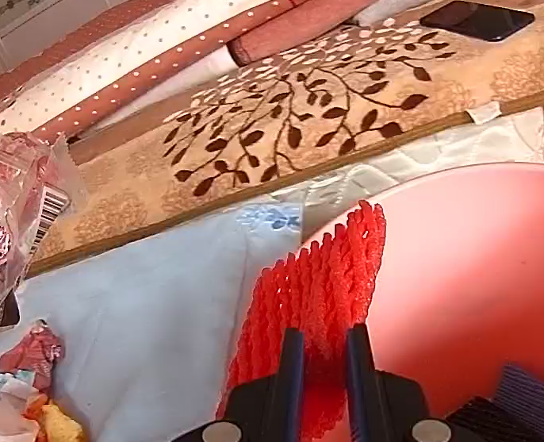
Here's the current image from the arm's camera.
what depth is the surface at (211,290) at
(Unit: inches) Depth: 13.4 inches.
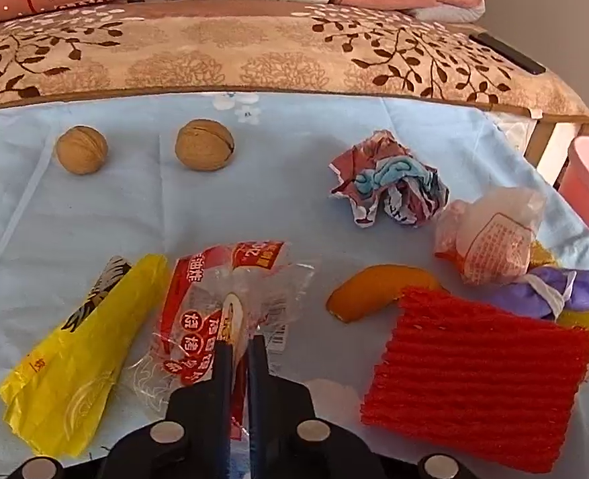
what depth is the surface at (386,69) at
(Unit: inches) Depth: 19.5 inches.
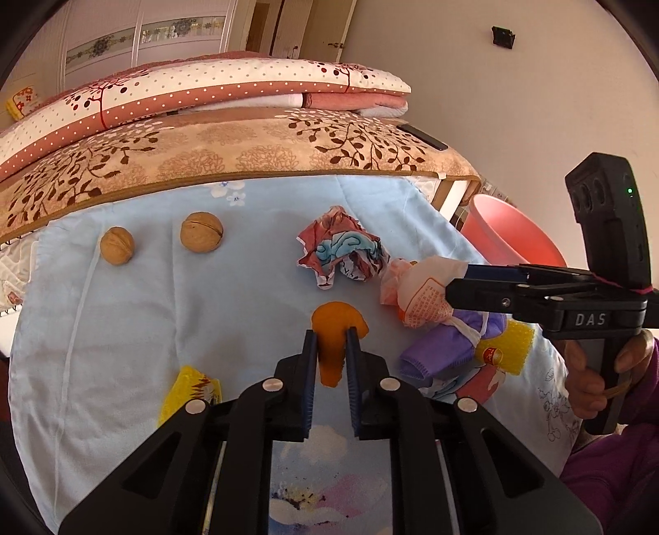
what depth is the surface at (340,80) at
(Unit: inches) Depth: 20.5 inches.
